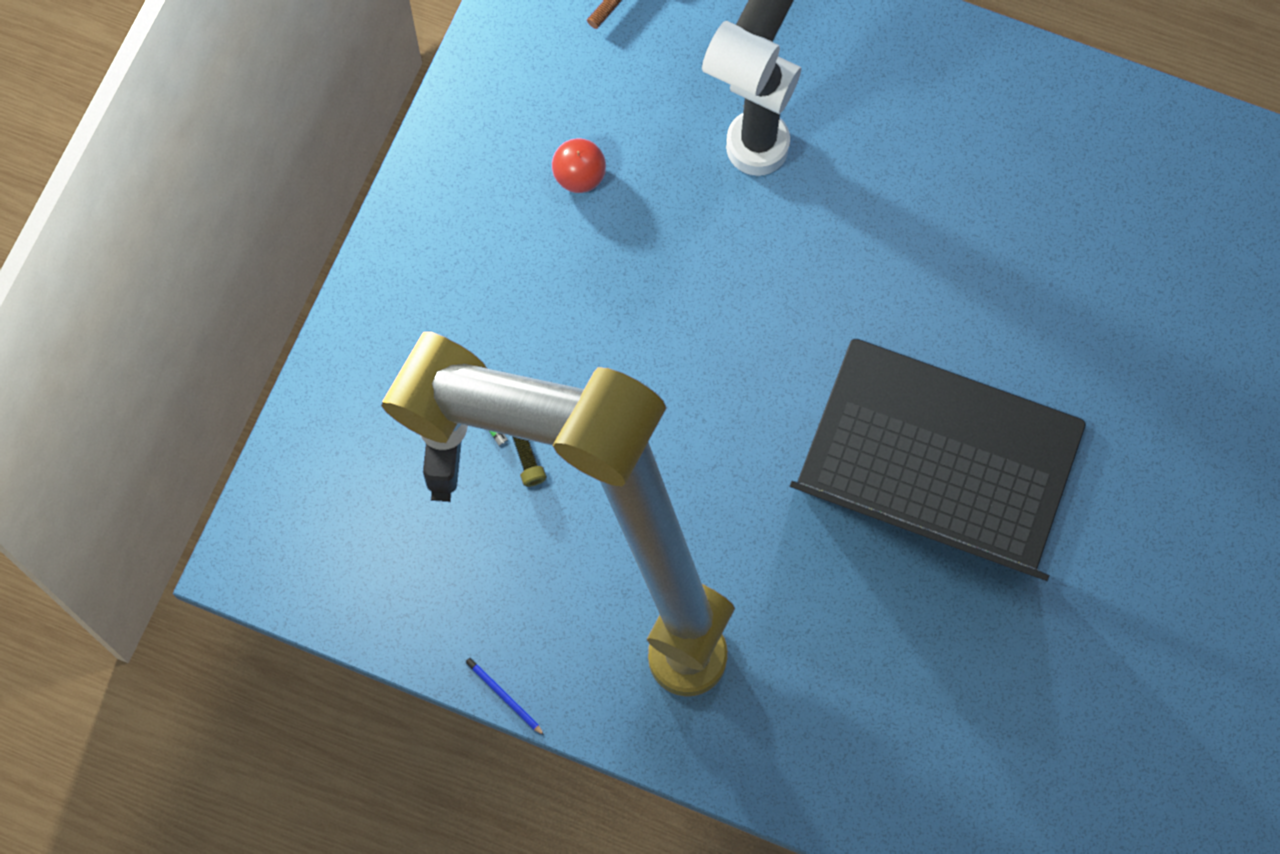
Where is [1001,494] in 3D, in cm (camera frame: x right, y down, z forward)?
(44.4, 8.3, 266.9)

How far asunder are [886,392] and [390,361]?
2.044 feet

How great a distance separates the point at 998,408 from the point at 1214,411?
272mm

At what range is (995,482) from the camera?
2.673 metres

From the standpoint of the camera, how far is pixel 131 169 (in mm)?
2721

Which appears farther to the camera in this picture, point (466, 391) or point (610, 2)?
point (610, 2)

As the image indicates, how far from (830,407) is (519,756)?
0.992m

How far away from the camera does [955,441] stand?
105.90 inches

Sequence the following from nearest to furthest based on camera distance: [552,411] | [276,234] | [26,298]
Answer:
[552,411], [26,298], [276,234]

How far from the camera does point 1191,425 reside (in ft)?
8.892

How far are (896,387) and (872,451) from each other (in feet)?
0.296

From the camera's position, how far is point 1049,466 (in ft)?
8.796

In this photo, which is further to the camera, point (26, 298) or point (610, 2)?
point (610, 2)

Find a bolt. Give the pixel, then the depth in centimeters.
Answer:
(529, 464), 266.8 centimeters

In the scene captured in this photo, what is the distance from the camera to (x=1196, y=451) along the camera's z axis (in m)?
2.700

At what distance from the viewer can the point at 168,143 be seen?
9.207 ft

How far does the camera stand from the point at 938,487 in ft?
8.764

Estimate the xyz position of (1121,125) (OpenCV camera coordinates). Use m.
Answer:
(0.629, -0.394, 2.838)
